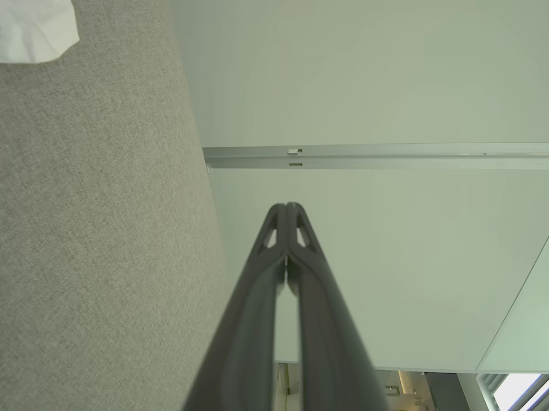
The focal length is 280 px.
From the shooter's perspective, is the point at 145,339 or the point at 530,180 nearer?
the point at 145,339

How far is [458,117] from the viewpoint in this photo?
584 mm

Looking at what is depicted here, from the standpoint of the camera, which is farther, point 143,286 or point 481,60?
point 481,60

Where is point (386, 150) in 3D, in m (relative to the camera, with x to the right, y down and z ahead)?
(0.263, -0.129, 0.647)

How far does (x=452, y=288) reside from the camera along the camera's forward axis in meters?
0.835

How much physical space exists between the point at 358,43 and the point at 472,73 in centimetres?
23.4

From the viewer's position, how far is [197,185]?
1.218 ft

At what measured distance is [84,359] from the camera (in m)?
0.187

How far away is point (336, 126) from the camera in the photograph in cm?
64.3

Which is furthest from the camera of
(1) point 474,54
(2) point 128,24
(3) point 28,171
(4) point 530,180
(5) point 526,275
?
(5) point 526,275

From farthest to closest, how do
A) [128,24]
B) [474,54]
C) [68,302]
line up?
[474,54] > [128,24] > [68,302]

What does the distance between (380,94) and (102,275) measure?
0.595 m

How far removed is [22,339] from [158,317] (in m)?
0.136

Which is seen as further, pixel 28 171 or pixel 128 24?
pixel 128 24

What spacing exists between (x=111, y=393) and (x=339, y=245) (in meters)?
0.681

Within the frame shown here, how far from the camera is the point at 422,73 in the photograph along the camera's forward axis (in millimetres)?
548

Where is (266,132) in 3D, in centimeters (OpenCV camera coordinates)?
(-2.0, -17.9, 68.1)

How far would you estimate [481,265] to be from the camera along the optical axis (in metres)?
0.778

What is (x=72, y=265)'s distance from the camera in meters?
0.177

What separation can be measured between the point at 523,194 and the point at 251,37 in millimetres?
727

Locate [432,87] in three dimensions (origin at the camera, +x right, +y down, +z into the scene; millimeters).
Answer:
(326, -243, 559)

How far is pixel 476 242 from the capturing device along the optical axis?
2.419 feet

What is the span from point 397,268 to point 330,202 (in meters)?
0.296
